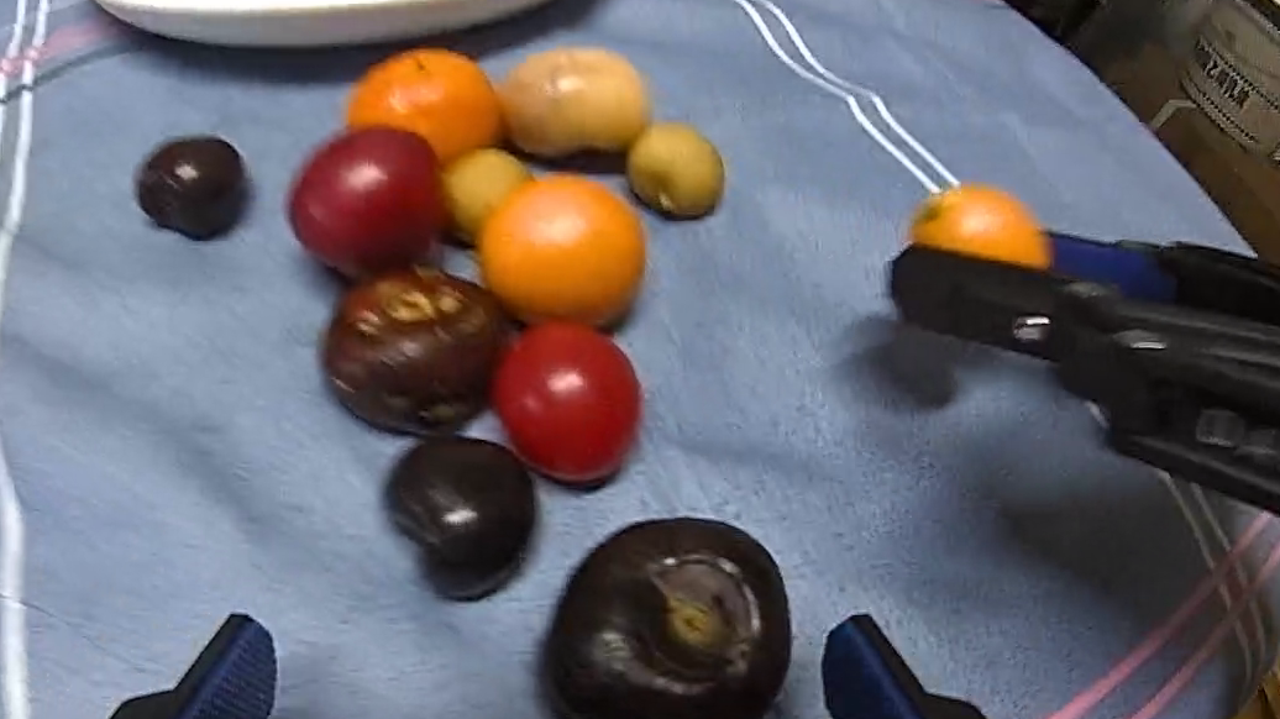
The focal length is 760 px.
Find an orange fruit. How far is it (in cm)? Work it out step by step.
Pixel: (562, 250)
Opposite edges: (478, 243), (646, 255)
Size in pixels = √((646 - 478)² + (255 - 243)²) = 168 px
Physical size ≈ 3.9 cm
Depth = focal length × physical size / size in pixels = 760 × 3.9 / 168 = 17.6 cm
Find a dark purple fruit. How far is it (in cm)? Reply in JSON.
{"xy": [672, 623], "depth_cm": 12.7}
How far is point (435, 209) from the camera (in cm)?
17.7
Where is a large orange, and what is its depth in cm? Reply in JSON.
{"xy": [981, 221], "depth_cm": 14.5}
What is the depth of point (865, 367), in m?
0.190
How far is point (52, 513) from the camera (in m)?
0.143
